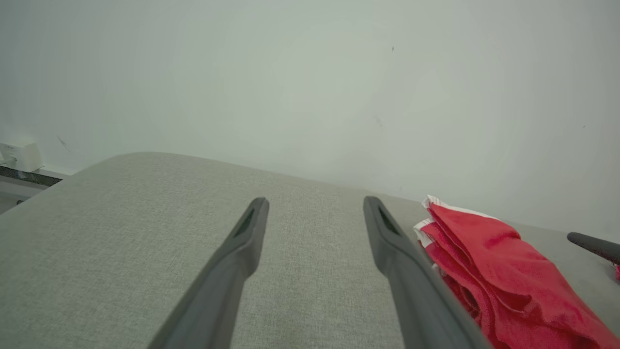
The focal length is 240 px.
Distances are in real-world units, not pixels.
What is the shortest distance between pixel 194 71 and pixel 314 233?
52.9cm

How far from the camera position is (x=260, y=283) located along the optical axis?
8.04 inches

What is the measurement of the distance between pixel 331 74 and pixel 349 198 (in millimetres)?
342

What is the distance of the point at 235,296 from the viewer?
0.069 metres

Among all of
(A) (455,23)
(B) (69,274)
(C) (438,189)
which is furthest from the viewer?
(C) (438,189)

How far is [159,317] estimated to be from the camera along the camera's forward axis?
165mm

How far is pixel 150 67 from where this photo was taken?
0.562 metres

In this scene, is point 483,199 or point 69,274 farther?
point 483,199

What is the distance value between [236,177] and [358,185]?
40.2 cm

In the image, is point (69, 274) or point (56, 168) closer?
point (69, 274)

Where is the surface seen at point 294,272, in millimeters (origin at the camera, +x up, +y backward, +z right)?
(-83, -221, -17)

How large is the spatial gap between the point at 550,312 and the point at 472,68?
56.4 cm

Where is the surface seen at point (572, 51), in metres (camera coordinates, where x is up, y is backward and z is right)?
(0.319, -0.527, 0.623)

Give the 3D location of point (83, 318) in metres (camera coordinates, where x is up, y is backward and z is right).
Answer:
(-0.094, -0.154, -0.161)

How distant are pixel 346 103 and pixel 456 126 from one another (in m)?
0.294

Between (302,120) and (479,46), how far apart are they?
17.66 inches

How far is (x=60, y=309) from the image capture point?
6.11 inches

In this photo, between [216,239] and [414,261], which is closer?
[414,261]

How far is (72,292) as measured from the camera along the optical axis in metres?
0.167

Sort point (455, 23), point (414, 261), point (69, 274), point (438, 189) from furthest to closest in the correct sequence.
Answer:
1. point (438, 189)
2. point (455, 23)
3. point (69, 274)
4. point (414, 261)

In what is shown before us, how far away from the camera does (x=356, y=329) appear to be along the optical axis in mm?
185

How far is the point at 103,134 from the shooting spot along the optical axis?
2.114 ft

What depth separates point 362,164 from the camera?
0.656m
